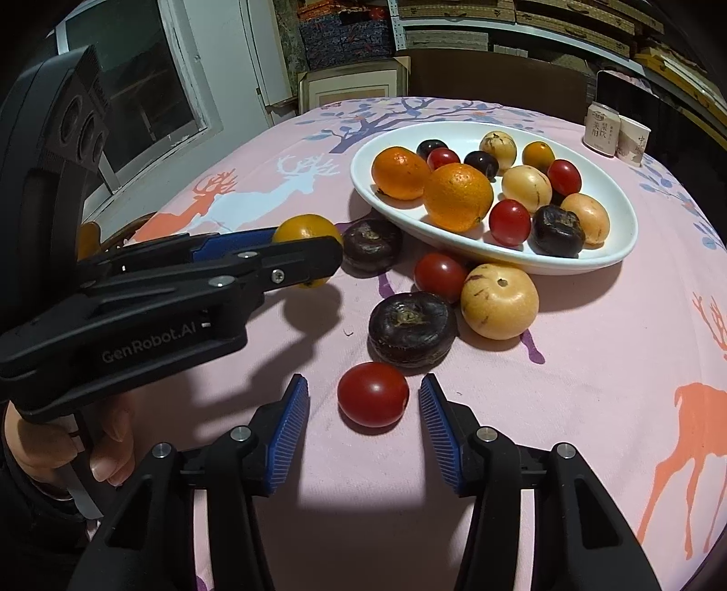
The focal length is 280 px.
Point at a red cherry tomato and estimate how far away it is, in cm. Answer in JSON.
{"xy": [373, 400], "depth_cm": 10.6}
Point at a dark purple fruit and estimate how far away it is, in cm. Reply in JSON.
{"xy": [411, 328], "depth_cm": 12.8}
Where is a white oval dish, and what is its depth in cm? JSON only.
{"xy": [586, 266], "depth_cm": 11.4}
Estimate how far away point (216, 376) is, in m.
0.149
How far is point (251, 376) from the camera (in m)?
0.147
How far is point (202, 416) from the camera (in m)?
0.133
